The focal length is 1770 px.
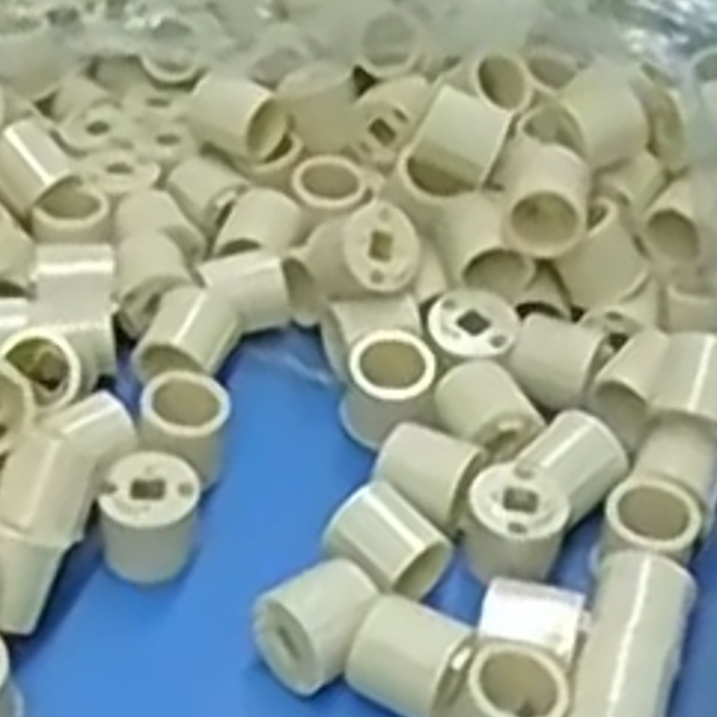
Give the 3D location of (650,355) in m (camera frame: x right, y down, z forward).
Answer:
(0.064, -0.001, 0.390)

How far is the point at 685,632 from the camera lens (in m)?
0.35

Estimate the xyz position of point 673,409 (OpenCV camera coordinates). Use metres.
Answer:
(0.067, 0.011, 0.380)

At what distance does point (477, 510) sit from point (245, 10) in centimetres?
18.7

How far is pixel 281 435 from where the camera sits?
1.303 ft

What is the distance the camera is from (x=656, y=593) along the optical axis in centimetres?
34.8

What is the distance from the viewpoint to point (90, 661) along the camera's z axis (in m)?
0.35

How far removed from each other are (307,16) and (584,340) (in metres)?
0.13

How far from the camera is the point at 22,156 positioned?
426 mm

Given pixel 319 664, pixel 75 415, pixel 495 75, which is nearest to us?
pixel 319 664

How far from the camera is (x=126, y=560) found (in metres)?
0.36

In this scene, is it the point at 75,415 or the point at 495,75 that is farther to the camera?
the point at 495,75

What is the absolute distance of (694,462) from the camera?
1.220 feet

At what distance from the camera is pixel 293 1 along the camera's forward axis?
0.48 meters

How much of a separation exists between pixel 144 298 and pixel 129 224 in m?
0.03

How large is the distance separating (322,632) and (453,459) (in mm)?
51

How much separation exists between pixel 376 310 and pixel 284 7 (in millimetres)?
121

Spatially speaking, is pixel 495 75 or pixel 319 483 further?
pixel 495 75

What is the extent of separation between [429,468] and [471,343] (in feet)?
0.13

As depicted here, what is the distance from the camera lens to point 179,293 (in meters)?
0.41

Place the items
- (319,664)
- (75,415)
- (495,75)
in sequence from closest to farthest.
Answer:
(319,664) → (75,415) → (495,75)

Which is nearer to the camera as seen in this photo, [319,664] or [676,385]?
[319,664]

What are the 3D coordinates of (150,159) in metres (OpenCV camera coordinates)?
(-0.053, -0.050, 0.445)
